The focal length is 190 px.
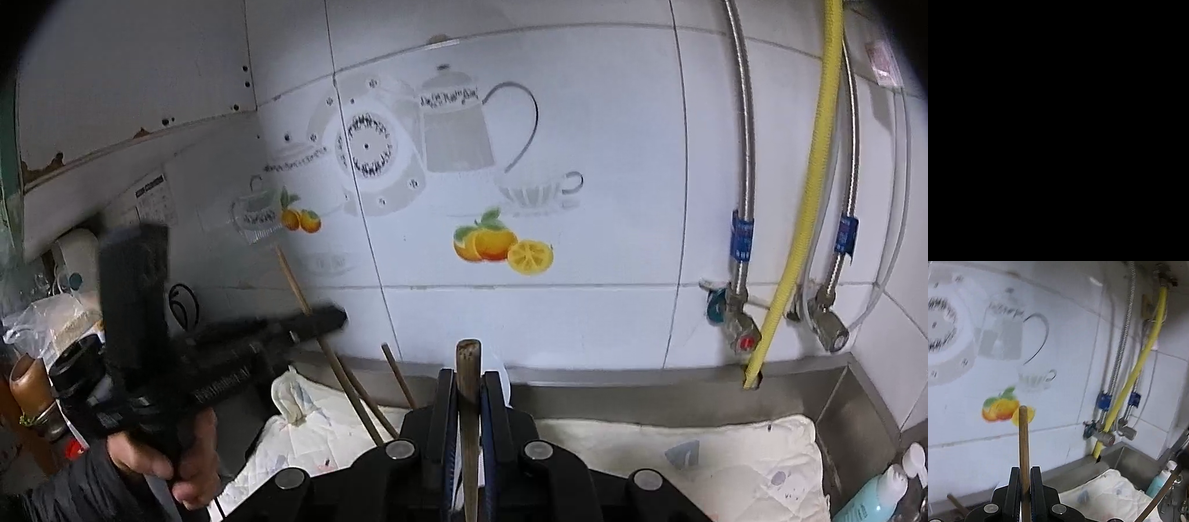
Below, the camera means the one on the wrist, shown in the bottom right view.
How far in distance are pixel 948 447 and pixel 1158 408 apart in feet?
2.028

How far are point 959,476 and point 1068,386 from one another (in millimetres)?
256

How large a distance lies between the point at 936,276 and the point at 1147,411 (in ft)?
2.198

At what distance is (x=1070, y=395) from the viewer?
1.237 ft

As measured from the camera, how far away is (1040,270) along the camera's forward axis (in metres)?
0.250

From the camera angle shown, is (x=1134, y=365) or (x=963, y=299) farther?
(x=1134, y=365)

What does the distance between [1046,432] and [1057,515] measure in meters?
0.294

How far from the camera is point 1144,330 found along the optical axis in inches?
19.87

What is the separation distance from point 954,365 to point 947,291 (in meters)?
0.097

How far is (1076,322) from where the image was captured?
1.096ft

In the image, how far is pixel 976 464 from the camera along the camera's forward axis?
26.2 centimetres

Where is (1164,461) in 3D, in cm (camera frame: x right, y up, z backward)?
(41.0, -23.5, -58.4)

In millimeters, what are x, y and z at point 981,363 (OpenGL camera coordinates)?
(-99, 40, -230)

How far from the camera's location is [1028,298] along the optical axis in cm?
25.2

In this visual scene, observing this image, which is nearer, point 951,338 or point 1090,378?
point 951,338

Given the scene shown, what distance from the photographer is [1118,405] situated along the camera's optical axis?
0.483 metres

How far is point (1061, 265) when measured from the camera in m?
0.274

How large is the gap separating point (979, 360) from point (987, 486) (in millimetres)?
227

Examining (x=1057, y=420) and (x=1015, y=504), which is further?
(x=1057, y=420)

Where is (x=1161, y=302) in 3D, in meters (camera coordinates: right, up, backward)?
(0.274, 0.240, -0.388)

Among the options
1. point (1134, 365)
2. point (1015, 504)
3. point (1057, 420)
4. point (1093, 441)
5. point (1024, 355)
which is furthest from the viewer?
point (1134, 365)

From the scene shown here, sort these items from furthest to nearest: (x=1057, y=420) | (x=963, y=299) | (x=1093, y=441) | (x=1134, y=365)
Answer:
(x=1134, y=365)
(x=1093, y=441)
(x=1057, y=420)
(x=963, y=299)

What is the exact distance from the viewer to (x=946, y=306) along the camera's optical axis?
175 mm
